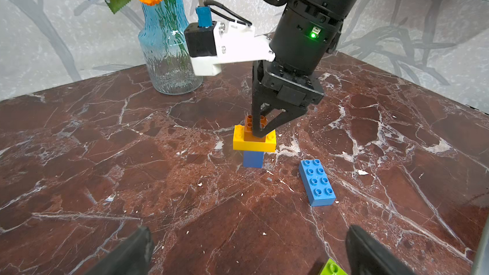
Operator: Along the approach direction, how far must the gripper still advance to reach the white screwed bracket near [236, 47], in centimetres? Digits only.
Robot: 15.2
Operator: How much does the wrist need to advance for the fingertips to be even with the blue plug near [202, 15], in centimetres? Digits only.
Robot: 16.1
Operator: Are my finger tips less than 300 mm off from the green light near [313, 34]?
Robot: yes
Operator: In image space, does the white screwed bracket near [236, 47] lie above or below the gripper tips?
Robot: above
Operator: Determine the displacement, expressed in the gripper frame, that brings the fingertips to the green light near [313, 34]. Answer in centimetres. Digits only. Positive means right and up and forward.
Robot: (6.1, 7.7, 13.6)
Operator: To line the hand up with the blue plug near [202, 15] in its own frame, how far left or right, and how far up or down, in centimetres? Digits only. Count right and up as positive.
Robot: (-4.7, 9.2)
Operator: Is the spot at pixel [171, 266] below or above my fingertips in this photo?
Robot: below
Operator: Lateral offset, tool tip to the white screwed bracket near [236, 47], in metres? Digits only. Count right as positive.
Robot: -0.013
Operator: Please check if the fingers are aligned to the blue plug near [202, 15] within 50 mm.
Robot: no
